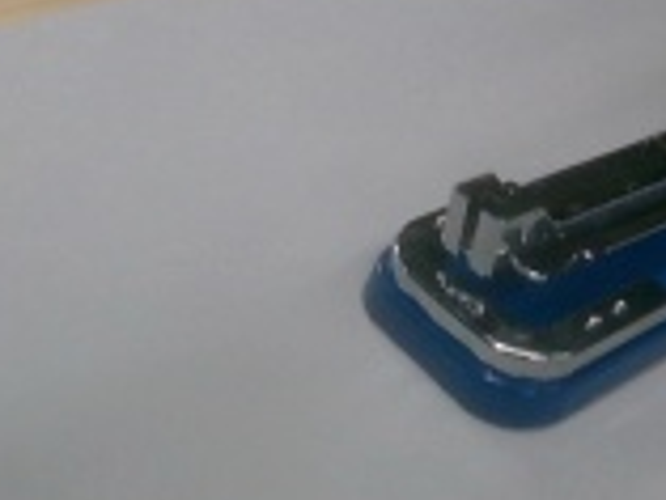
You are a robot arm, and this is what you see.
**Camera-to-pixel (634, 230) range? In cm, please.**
around 20.9 cm

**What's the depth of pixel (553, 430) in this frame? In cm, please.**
around 19.4 cm

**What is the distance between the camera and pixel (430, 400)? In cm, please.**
around 19.9 cm

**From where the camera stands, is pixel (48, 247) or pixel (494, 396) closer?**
pixel (494, 396)

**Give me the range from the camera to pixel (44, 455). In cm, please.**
around 17.9 cm

